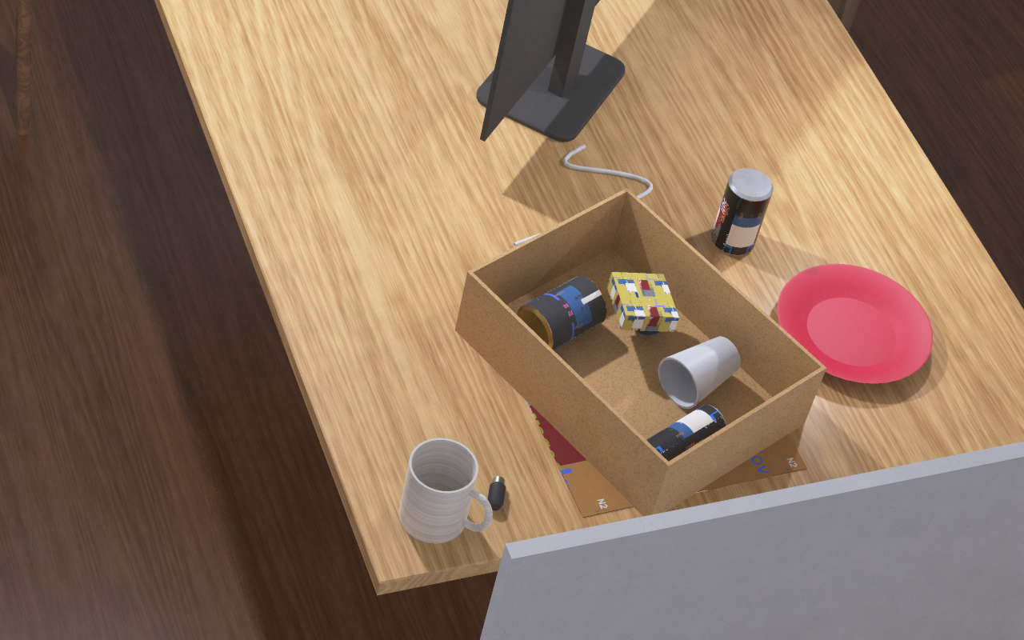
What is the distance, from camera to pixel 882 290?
341.0cm

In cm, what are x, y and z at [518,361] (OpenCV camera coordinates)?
(0.9, 5.5, 315.1)

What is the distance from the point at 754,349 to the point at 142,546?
1.25 meters

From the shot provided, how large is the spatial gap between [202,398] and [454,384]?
113.0cm

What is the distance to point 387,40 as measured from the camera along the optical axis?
362.4 cm

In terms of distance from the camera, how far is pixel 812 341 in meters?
3.33

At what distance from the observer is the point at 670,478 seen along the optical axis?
3020 millimetres

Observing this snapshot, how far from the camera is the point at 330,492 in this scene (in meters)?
4.11

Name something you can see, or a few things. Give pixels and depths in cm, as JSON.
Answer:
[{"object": "cup", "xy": [698, 370], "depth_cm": 316.4}, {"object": "plug", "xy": [497, 493], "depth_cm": 303.7}]

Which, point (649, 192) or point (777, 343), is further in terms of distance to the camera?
point (649, 192)

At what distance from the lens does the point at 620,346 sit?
326.9cm

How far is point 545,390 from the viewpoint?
10.276ft

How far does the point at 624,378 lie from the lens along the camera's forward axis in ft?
10.60

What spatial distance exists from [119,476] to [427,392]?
1.07 meters

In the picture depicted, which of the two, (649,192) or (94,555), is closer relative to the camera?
(649,192)

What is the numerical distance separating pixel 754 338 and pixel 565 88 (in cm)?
57.5

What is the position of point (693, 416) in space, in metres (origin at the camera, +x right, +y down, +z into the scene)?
(0.243, 0.129, 3.137)

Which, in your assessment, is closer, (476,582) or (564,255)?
(564,255)
